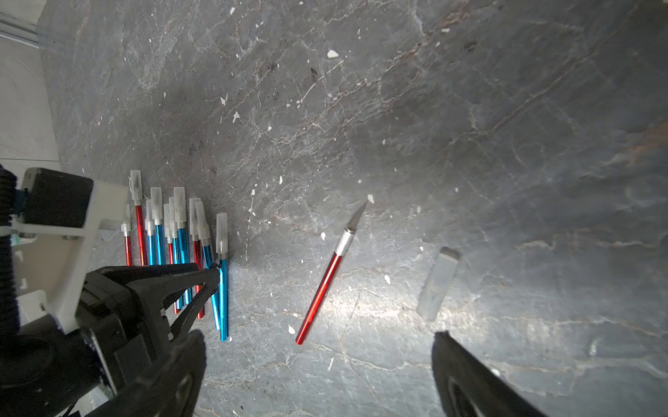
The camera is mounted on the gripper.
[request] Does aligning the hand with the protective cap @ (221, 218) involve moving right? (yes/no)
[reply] no
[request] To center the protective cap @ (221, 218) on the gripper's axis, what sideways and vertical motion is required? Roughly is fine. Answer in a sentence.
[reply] The in-plane displacement from the gripper axis to the protective cap @ (221, 218) amounts to 11 cm left and 3 cm down.
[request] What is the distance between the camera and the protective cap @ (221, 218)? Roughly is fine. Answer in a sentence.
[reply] From the viewpoint of this photo, the protective cap @ (221, 218) is 25 cm away.
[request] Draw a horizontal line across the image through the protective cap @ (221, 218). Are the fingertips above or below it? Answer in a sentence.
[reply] In the image, the fingertips are below the protective cap @ (221, 218).
